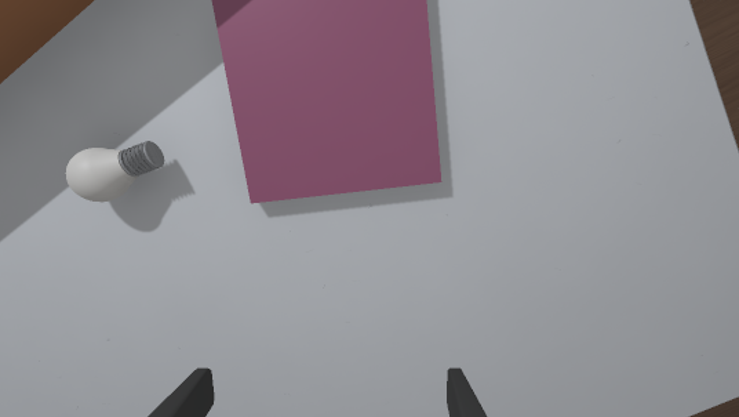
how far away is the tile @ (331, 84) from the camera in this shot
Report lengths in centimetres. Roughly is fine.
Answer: Approximately 19 centimetres.
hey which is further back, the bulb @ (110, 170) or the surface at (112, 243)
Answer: The surface at (112, 243).
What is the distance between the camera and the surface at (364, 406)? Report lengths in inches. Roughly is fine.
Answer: Approximately 9 inches.
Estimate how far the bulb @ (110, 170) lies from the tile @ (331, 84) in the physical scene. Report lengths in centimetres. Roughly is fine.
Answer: Approximately 11 centimetres.
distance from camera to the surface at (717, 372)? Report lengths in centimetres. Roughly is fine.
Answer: Approximately 22 centimetres.
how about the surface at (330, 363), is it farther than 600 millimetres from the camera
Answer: No.
